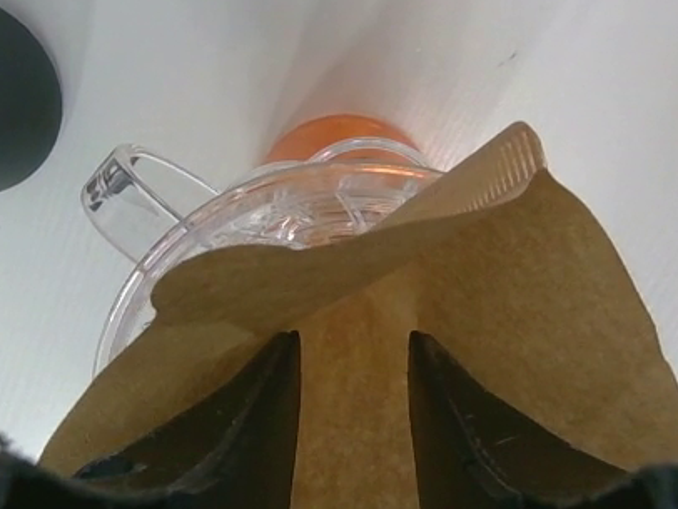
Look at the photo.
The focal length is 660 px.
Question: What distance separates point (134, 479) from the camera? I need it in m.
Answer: 0.068 m

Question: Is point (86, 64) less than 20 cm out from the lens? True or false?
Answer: false

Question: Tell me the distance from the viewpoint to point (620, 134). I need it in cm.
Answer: 31.7 cm

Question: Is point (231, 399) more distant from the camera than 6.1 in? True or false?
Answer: false

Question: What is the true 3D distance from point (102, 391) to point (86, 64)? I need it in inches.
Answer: 9.5 in

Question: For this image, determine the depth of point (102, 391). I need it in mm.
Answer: 107 mm

